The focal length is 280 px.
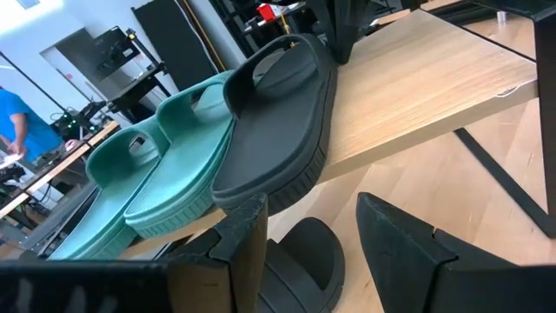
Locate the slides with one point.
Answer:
(278, 130)

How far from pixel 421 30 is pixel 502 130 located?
16.1 centimetres

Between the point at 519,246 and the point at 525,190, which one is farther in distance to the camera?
the point at 525,190

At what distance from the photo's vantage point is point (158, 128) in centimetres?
31.2

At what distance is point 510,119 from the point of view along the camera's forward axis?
1.053 ft

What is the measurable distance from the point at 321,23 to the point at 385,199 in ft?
0.690

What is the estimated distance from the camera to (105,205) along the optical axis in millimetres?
275

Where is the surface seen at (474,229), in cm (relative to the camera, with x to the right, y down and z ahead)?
(17.8, 6.4, 25.5)

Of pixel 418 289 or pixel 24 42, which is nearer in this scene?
pixel 418 289

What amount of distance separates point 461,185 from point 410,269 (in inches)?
10.87

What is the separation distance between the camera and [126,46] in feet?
9.712

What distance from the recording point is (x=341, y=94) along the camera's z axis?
9.63 inches

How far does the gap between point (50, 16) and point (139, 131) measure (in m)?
4.503

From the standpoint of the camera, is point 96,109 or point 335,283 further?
point 96,109

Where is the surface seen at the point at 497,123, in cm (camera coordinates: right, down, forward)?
(25.6, -4.3, 32.8)

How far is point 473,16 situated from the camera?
520 millimetres

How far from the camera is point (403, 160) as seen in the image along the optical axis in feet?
1.198

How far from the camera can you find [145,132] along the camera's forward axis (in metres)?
0.306
